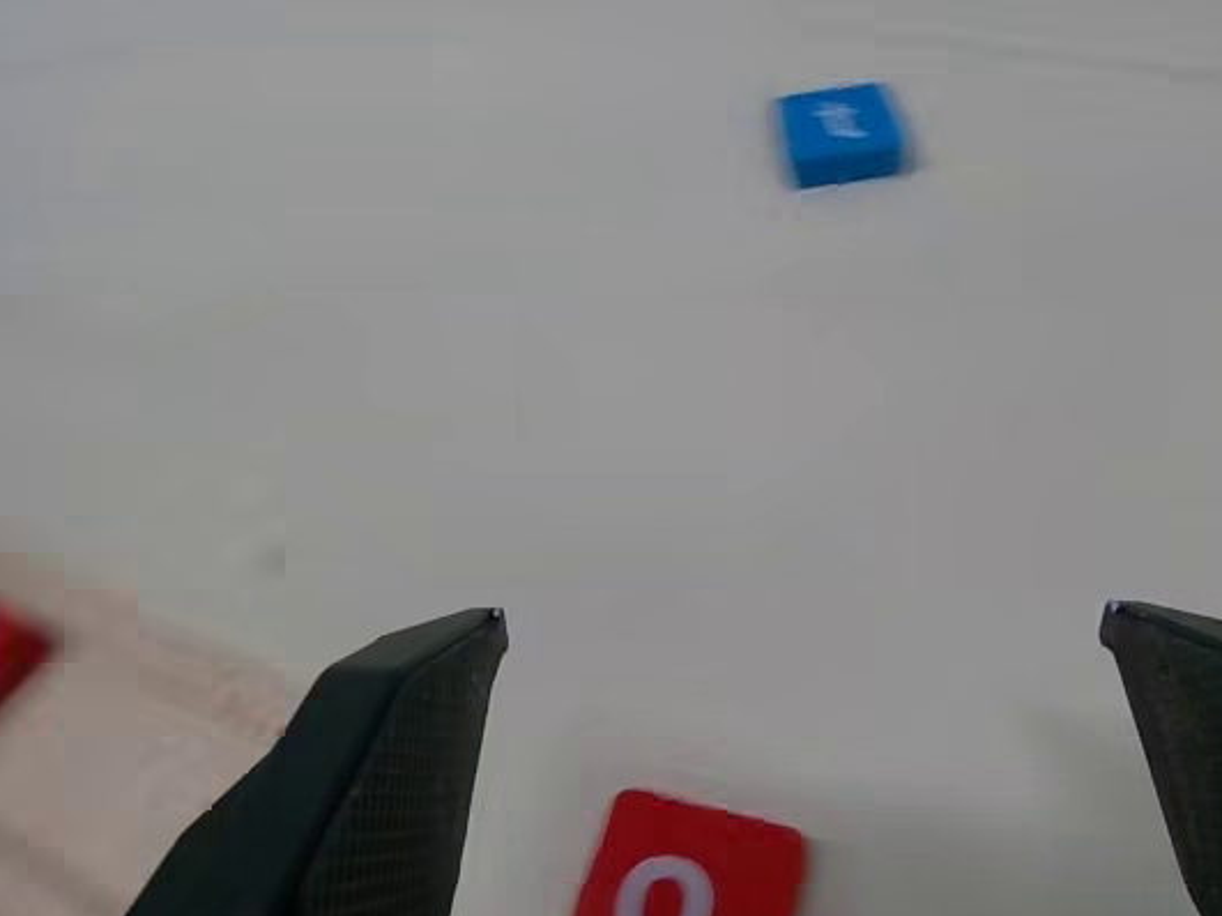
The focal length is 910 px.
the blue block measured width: 3.2 cm
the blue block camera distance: 23.0 cm
